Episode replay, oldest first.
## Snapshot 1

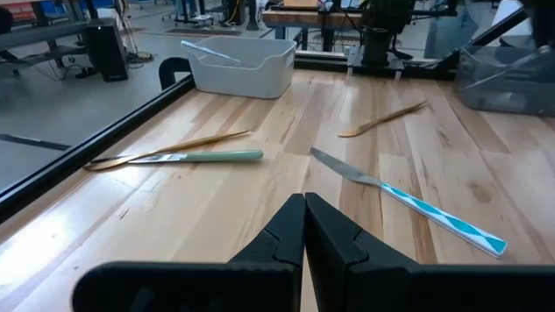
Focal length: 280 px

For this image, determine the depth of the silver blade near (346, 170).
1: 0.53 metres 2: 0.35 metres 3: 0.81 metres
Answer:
2
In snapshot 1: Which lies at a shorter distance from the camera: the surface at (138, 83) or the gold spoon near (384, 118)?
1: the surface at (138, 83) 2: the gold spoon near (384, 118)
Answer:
2
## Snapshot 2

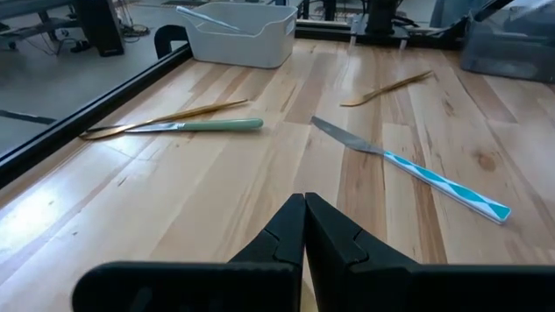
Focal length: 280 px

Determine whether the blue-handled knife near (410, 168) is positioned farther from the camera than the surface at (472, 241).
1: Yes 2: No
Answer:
1
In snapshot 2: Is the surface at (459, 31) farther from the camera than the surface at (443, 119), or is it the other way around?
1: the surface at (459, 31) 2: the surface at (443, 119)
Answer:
1
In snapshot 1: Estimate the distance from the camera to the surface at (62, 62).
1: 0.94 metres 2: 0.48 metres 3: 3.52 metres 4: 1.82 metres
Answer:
3
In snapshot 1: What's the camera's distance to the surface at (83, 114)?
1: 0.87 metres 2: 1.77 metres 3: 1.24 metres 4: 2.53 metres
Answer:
4
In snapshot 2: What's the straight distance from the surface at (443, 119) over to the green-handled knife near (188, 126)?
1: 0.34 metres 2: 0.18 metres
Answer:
1
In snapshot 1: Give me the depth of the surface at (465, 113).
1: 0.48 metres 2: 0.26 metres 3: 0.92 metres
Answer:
1
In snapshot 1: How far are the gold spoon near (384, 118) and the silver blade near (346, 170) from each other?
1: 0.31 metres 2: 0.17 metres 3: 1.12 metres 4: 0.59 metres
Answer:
2
